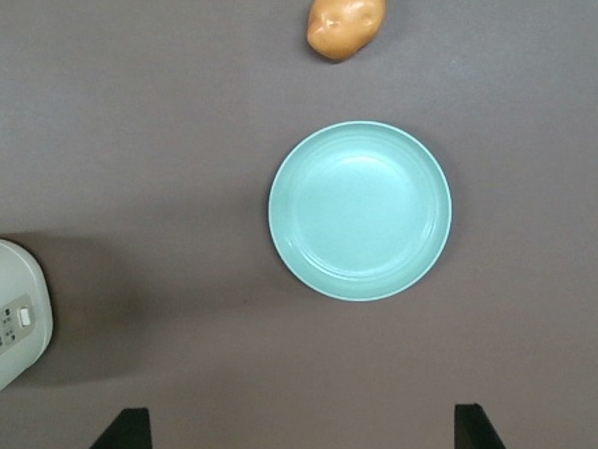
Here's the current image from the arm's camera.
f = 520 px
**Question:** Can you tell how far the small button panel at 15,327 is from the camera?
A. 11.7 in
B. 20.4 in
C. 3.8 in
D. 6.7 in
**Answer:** B. 20.4 in

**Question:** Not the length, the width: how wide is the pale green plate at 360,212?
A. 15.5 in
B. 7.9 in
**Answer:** B. 7.9 in

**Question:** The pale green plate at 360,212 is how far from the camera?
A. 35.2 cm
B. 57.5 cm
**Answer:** B. 57.5 cm

